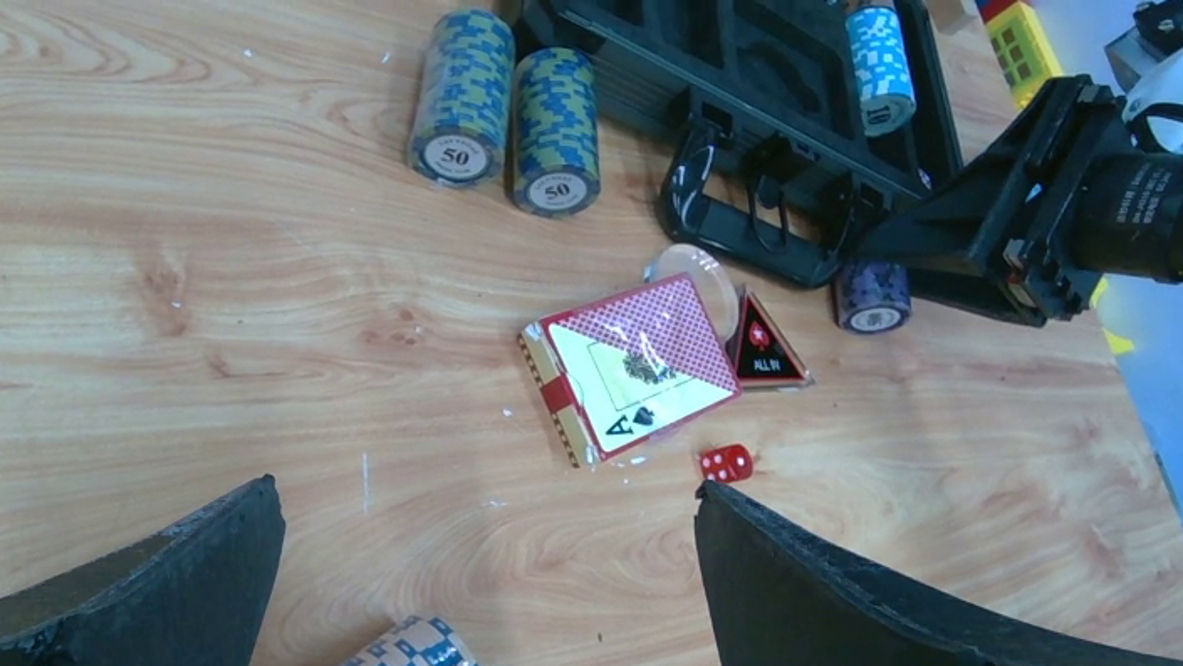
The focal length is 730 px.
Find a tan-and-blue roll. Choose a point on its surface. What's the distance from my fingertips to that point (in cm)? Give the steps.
Where the fingertips would meet: pixel (488, 495), depth ≈ 14.9 cm
Tan-and-blue roll: pixel (557, 126), depth ≈ 32.1 cm
Ahead = object depth - fingertip depth = 32.1 - 14.9 = 17.2 cm
Right of the fingertips ≈ 2.9 cm
Down from the fingertips ≈ -14.3 cm
Straight-line distance = √(ahead² + right² + down²) = √(17.2² + 2.9² + (-14.3)²) = 22.6 cm
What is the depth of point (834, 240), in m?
0.420
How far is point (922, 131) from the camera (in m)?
0.496
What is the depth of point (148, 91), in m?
0.272
